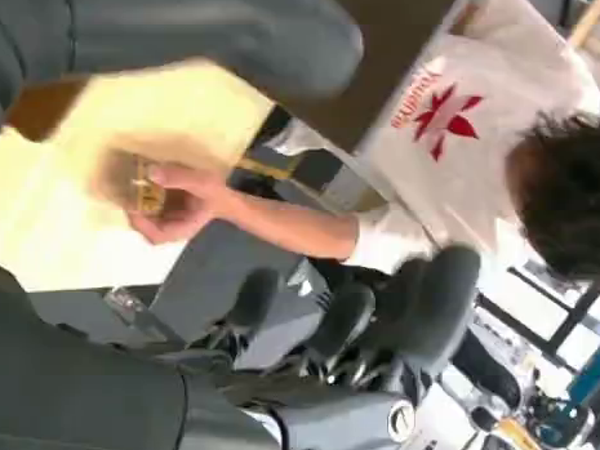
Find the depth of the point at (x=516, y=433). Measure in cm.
It's 188.4 cm away.
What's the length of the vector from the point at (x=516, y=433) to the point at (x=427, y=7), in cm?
Straight line: 193.9 cm.
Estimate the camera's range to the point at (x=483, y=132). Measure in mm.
The camera is 774 mm from the point at (x=483, y=132).
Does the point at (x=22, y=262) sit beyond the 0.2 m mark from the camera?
yep
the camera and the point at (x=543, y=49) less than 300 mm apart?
nope
